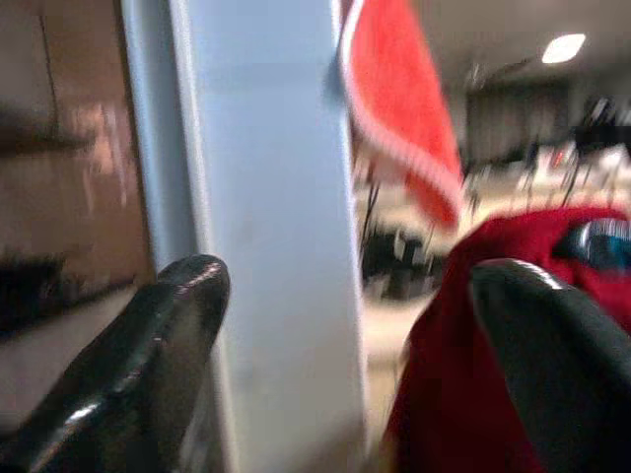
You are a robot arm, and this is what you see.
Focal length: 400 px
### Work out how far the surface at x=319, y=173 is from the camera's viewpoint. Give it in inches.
15.6

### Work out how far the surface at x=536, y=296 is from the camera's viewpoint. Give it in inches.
3.1

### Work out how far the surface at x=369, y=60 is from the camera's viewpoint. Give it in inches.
15.8

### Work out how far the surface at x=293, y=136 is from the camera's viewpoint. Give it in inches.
15.4

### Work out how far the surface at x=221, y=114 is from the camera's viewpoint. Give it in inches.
15.3

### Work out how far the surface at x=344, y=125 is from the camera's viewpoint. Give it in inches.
15.4

